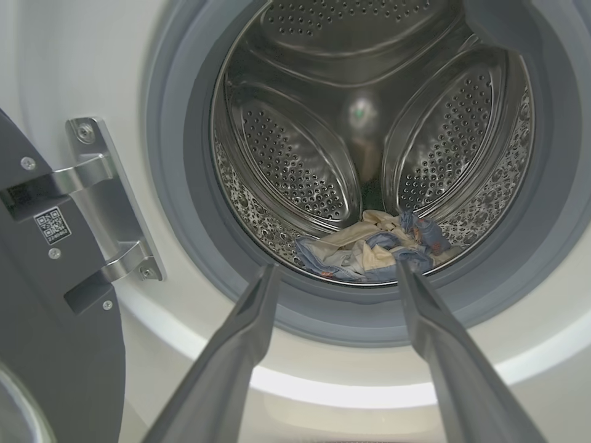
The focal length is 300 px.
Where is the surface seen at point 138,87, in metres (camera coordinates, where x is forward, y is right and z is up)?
(0.197, -0.095, 0.082)

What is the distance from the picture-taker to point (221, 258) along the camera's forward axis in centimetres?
26.9

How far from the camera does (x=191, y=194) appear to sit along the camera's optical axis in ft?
0.801

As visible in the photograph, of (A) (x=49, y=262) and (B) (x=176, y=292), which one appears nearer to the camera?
(A) (x=49, y=262)

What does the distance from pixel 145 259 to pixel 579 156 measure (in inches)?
13.39

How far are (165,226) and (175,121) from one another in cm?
8.8

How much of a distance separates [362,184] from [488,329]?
342mm

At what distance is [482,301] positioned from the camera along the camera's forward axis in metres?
0.250

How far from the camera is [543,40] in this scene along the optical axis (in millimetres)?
157

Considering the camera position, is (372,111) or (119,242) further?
(372,111)

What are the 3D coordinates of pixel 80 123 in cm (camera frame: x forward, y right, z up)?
(21.4, -14.1, 6.5)

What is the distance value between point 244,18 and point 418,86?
1.233ft

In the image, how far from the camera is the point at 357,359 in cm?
31.2

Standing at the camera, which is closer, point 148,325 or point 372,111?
point 148,325

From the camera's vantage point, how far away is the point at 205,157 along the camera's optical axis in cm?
26.8

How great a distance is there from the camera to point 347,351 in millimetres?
313

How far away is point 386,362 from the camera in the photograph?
306mm

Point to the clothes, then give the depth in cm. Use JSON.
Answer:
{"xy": [369, 250], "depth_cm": 36.9}
